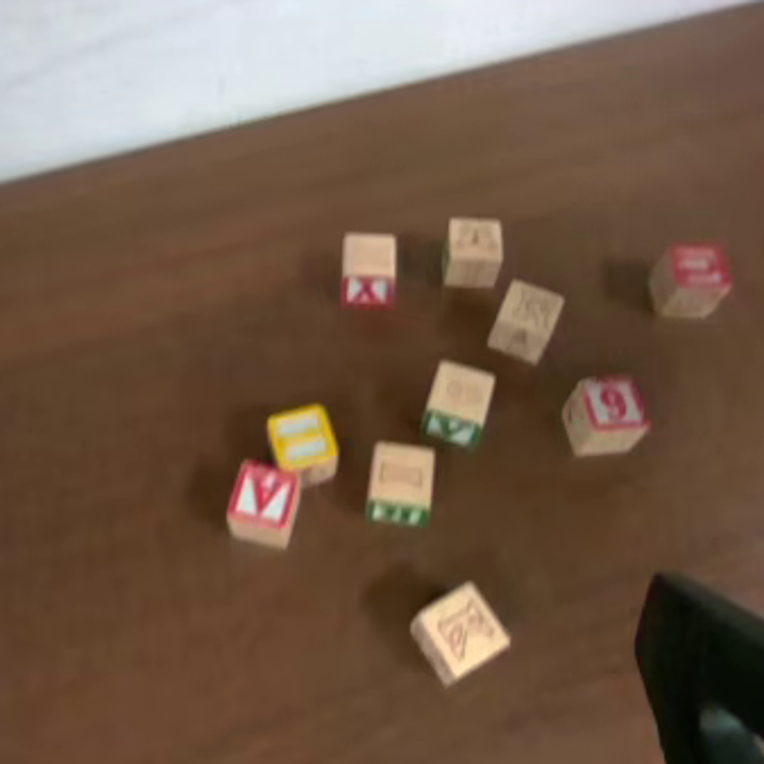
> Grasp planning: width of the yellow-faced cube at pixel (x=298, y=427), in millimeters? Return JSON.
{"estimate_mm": 32}
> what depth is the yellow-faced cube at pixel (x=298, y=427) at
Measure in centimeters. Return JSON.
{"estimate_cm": 38.0}
